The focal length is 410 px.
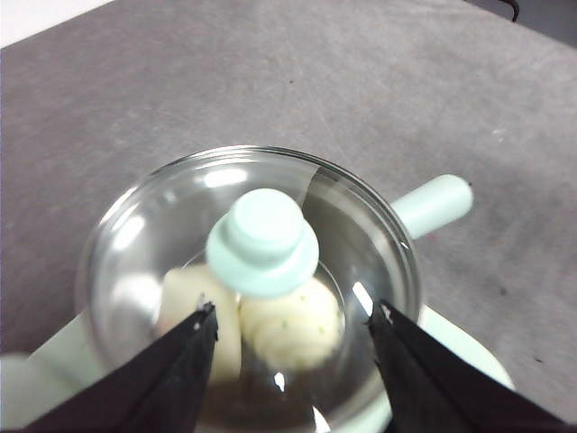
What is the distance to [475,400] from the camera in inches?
2.85

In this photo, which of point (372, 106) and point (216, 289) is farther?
point (372, 106)

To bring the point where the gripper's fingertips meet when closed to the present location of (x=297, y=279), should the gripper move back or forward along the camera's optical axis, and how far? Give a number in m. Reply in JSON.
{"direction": "forward", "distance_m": 0.051}

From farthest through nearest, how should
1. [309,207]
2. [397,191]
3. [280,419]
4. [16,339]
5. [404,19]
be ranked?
[404,19] → [397,191] → [16,339] → [309,207] → [280,419]

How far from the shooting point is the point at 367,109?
0.498 meters

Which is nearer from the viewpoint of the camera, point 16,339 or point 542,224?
point 16,339

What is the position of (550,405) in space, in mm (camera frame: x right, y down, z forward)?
(199, 147, 319)

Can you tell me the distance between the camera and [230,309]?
0.210m

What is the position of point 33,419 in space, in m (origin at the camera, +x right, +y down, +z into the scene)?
(-0.128, 0.099, 0.200)

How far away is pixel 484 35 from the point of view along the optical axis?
626 mm

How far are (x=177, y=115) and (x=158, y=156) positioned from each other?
6.3cm

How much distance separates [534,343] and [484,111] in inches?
11.75

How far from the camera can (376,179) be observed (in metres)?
0.435

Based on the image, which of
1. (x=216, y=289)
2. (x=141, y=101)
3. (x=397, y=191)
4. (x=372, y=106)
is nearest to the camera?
(x=216, y=289)

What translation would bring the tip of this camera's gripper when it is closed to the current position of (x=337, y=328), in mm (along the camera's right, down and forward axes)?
(22, 31, 98)

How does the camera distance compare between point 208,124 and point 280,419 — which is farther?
point 208,124

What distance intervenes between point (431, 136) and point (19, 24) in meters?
0.511

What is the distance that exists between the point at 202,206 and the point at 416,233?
13.8 centimetres

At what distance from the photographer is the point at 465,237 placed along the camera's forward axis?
0.404 m

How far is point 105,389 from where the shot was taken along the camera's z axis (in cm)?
7.9

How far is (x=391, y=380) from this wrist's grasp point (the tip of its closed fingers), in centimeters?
3.2

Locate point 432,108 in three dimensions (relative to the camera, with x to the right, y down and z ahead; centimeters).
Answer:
(17.0, -13.5, 51.2)

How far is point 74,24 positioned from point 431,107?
1.539 ft

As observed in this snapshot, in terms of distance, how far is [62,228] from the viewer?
14.09 inches

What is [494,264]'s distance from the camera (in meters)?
0.389

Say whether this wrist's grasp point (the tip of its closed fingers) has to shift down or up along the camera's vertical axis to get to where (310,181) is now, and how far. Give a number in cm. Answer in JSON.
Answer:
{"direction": "up", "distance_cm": 5.1}

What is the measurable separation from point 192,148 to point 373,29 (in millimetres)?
347
